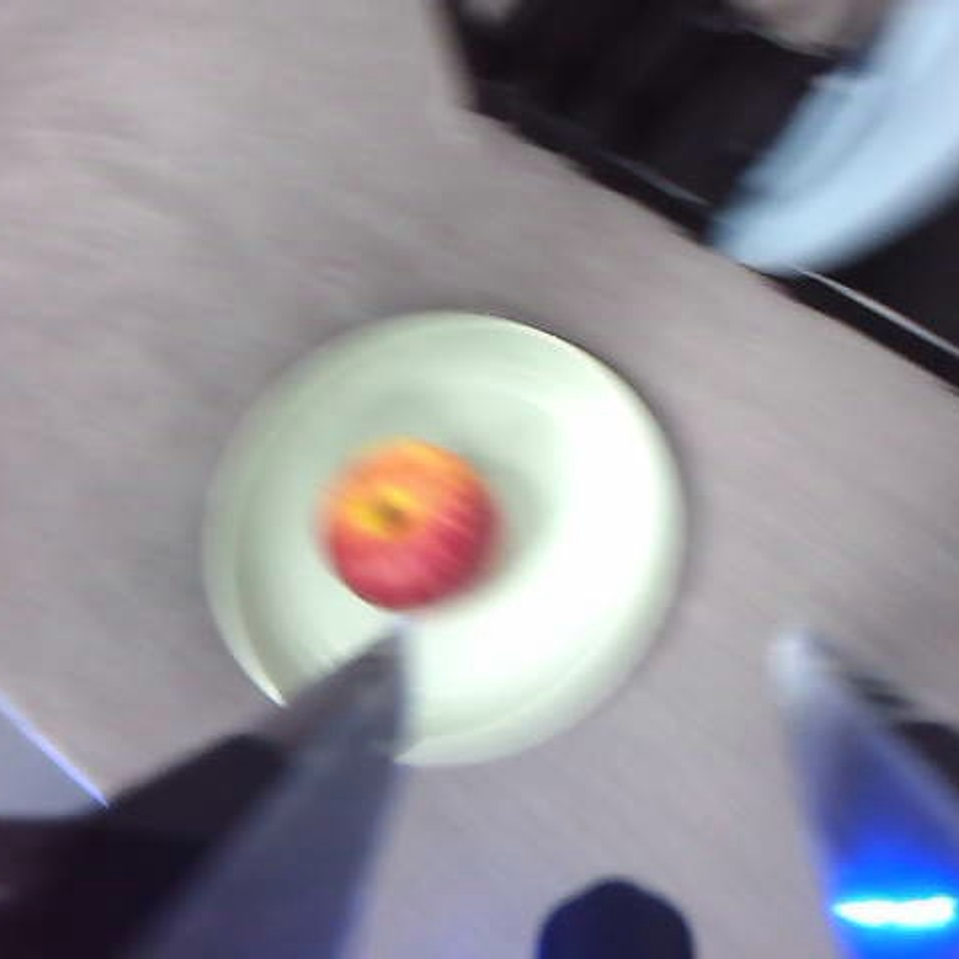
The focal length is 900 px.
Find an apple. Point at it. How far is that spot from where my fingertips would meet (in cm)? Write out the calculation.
Where the fingertips would meet: at (600, 650), depth ≈ 13.4 cm
Apple: at (410, 524), depth ≈ 34.6 cm
Forward = object depth - fingertip depth = 34.6 - 13.4 = 21.2 cm
Right of the fingertips ≈ -7.3 cm
Down from the fingertips ≈ -0.8 cm
Distance = sqrt(forward^2 + right^2 + down^2) = sqrt(21.2^2 + (-7.3)^2 + (-0.8)^2) = 22.4 cm
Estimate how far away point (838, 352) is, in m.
0.43
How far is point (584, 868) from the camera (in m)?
0.38
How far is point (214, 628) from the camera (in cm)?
41.2
